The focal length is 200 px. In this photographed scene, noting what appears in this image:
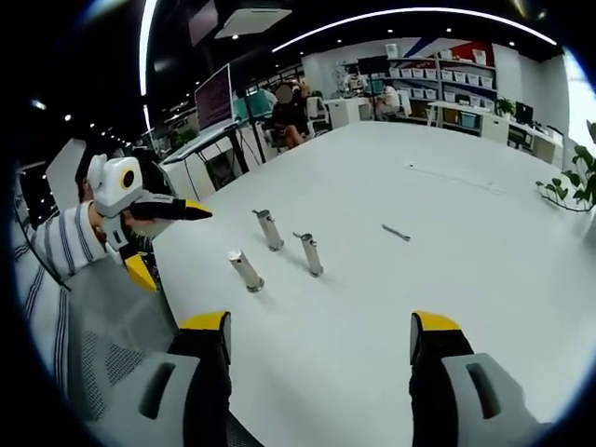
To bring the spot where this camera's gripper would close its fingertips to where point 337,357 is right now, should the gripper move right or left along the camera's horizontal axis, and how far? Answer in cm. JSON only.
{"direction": "right", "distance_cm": 2.3}

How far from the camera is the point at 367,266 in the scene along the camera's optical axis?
24.7 cm

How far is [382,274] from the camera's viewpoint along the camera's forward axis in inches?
9.18

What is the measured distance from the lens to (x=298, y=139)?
6.695ft

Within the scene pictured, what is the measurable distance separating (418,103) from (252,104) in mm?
4422

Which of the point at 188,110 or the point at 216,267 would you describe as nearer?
the point at 216,267

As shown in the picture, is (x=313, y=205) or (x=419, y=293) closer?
(x=419, y=293)

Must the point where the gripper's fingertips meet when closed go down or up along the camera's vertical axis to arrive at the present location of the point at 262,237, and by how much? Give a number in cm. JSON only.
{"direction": "up", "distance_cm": 4.3}

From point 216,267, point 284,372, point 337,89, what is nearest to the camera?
point 284,372

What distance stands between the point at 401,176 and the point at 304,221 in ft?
0.84

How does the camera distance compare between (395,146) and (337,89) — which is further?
(337,89)

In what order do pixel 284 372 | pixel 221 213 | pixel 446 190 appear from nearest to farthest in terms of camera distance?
pixel 284 372, pixel 446 190, pixel 221 213

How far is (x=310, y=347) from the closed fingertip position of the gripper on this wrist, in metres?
0.08

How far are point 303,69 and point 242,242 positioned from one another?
21.266 feet

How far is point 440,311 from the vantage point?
171 millimetres

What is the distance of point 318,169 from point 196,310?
44.6cm

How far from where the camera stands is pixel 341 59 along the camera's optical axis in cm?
418.5

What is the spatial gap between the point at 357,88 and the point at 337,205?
176.66 inches

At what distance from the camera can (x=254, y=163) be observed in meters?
2.13

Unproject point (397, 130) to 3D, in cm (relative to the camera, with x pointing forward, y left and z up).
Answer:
(75.7, -39.4, 43.8)

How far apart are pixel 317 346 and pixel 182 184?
2.10 metres

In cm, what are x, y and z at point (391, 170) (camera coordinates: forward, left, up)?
(44.4, -20.1, 13.9)

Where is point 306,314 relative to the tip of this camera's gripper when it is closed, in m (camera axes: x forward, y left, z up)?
(0.087, 0.008, -0.039)

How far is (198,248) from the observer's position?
358 mm

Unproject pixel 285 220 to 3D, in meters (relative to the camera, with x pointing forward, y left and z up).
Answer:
(0.368, 0.047, 0.013)

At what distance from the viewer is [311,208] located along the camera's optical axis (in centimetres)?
38.1

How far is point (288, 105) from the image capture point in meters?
2.10
